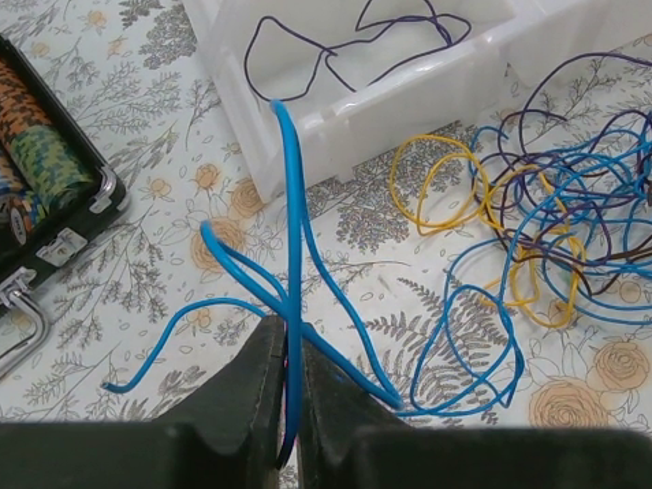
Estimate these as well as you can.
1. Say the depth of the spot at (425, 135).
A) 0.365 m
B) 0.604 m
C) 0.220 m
A)
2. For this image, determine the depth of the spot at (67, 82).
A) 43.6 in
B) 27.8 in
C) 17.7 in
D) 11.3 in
C)
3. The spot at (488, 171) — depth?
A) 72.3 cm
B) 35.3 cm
B)
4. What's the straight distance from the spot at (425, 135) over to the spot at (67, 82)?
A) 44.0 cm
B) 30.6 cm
B)
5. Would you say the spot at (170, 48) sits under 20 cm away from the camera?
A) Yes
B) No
B)
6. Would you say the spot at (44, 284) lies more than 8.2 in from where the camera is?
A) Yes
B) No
A)
